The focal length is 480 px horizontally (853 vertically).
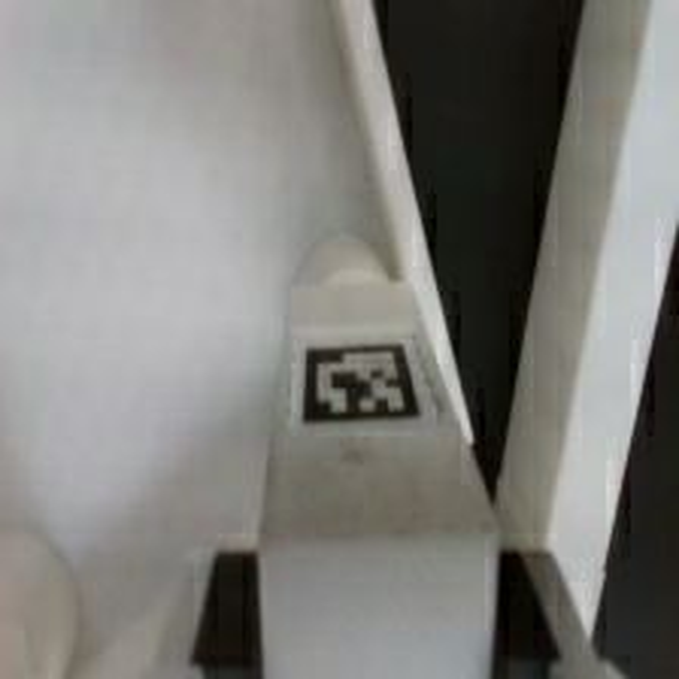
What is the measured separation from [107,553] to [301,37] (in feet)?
0.359

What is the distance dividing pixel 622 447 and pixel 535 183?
0.051 metres

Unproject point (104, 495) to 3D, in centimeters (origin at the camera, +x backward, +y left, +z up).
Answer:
(-15.1, 7.5, -2.9)

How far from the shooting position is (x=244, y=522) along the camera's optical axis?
6.21 inches

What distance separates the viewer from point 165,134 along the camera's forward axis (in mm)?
134

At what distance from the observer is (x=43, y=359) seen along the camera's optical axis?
142 mm

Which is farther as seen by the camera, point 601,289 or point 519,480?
point 519,480

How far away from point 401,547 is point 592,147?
104 mm

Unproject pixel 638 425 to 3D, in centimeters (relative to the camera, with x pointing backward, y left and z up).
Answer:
(-17.0, -10.4, -1.8)

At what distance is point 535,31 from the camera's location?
142 millimetres

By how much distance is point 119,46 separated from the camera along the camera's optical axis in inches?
5.09

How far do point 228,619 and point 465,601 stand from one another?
3.8 cm

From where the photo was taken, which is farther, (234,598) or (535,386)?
(535,386)

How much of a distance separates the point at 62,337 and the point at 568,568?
0.154 m

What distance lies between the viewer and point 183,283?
5.60 inches

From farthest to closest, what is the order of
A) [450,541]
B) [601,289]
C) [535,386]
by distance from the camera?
[535,386], [601,289], [450,541]

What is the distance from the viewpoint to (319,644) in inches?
2.58

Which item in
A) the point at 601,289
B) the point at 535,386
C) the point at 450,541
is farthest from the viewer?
the point at 535,386

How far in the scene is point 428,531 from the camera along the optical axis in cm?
6.4

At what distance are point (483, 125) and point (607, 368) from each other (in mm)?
53

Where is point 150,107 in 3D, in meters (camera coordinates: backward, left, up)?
(-0.133, 0.054, 0.035)

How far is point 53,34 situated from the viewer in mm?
127

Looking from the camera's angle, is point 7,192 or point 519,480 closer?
point 7,192
